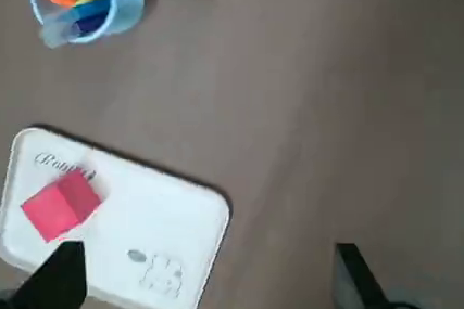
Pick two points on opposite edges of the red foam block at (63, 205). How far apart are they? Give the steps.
True size: about 6.1 cm
Edges: (48, 184), (78, 224)
Apparent size = sqrt((78 - 48)^2 + (224 - 184)^2) = 50 px
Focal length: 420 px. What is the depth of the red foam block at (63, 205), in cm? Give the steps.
Depth = focal length * true size / apparent size = 420 * 6.1 / 50 = 51.2 cm
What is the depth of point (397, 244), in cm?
54.7
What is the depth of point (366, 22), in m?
0.484
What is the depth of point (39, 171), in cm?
57.2
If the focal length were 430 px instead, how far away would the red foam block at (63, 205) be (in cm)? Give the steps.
Depth = focal length * true size / apparent size = 430 * 6.1 / 50 = 52.5 cm
